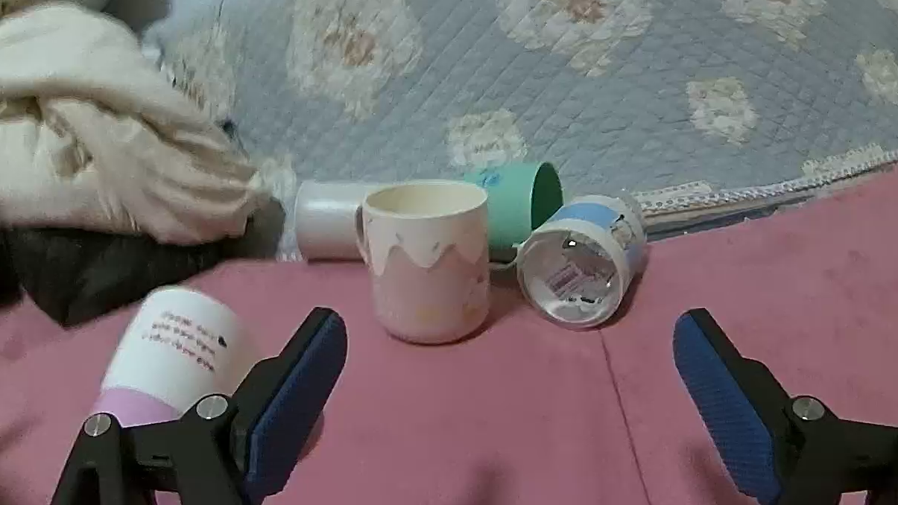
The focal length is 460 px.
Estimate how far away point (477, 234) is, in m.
0.279
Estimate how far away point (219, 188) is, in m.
0.406
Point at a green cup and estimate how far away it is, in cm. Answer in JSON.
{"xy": [521, 190], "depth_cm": 37.7}
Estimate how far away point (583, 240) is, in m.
0.312
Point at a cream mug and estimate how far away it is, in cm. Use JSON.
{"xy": [422, 234], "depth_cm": 25.9}
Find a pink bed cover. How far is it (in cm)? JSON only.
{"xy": [525, 486], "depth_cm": 18.1}
